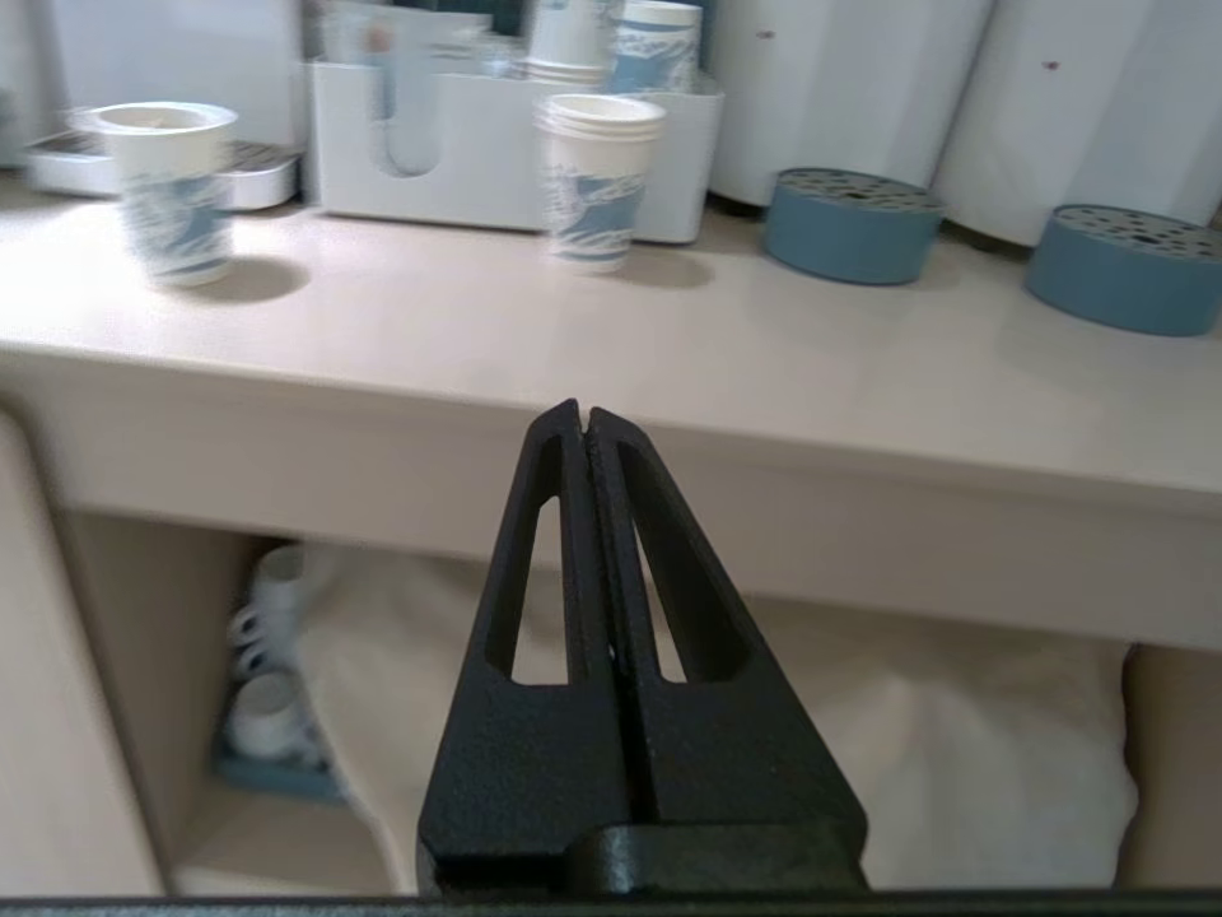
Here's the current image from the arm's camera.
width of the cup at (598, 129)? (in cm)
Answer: 6.5 cm
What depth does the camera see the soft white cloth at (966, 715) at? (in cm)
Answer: 63.6 cm
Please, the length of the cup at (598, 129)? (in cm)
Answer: 10.8 cm
